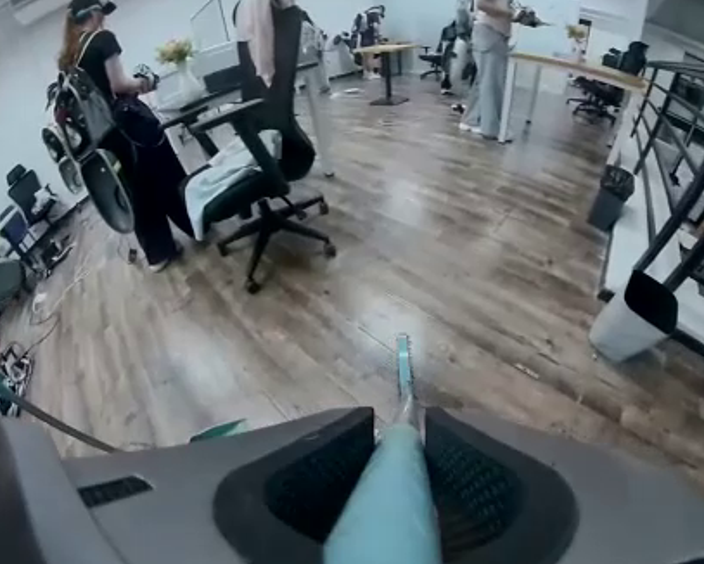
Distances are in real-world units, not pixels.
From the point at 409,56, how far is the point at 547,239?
5682 millimetres

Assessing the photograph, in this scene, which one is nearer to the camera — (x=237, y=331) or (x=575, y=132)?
(x=237, y=331)

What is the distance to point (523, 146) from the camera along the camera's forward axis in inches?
70.44

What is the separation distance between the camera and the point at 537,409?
0.65 metres

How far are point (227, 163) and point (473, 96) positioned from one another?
7.052 feet

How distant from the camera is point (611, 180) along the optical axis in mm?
912

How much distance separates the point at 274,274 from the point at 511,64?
2186 mm

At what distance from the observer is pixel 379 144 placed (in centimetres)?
210.1

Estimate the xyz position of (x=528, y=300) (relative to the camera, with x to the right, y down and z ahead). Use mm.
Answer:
(704, 75, 897)

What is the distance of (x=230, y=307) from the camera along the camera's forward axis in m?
1.19

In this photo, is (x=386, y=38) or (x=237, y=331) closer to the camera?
(x=237, y=331)

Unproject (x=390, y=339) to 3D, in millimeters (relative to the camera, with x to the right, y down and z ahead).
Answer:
(134, 211, 926)

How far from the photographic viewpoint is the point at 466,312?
0.93 meters

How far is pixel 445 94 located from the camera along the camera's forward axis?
3141mm

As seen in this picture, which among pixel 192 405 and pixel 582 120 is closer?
pixel 192 405

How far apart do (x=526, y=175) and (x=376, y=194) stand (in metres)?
1.08

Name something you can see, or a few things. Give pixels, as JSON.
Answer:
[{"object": "broom handle", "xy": [381, 549]}]

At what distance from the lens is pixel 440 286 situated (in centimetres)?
103.1
